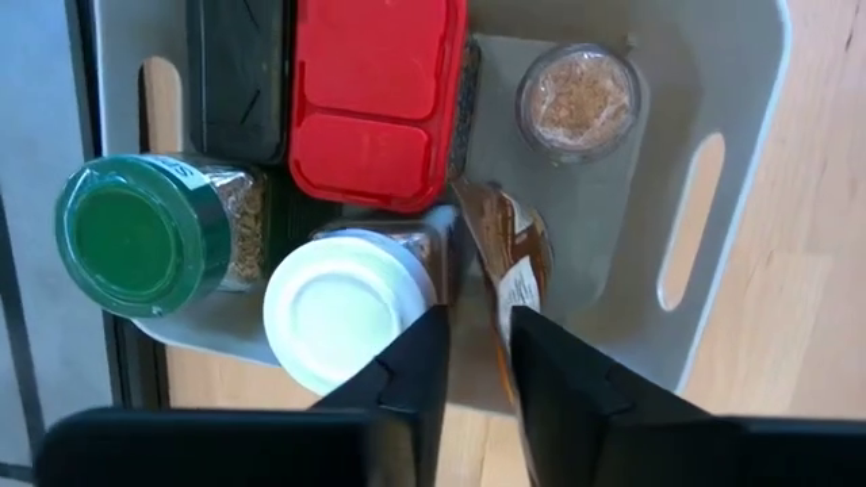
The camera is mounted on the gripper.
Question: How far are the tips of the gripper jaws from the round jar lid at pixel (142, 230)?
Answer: 8.9 cm

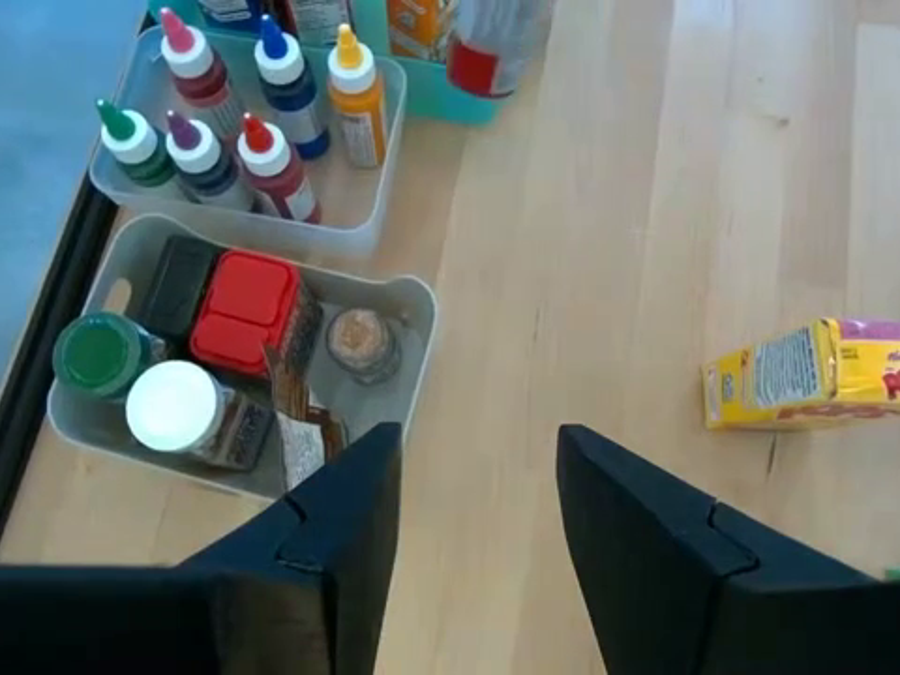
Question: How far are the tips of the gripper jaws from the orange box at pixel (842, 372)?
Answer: 25.1 cm

